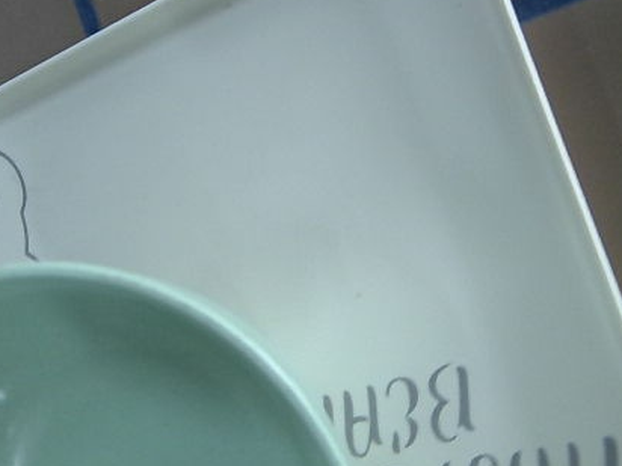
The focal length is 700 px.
What's the straight distance from the point at (394,403) over to the point at (553,314), in m? Just the number. 0.074
What's the straight distance from the point at (68,367) over to the point at (355,193), in m? Just the number. 0.131
What's the straight distance from the point at (378,98) over to the point at (8,311), in m? Just the number. 0.155
Okay, the point at (68,367) versus the point at (378,98): which one's closer to the camera? point at (68,367)
camera to the point at (536,79) distance pls
I need it in m. Just the number. 0.246
What is the distance between the camera and the point at (8,311), in m? Just the number. 0.189
I'd like the distance from the camera to the point at (394,403). I need it in m. Just the number. 0.289
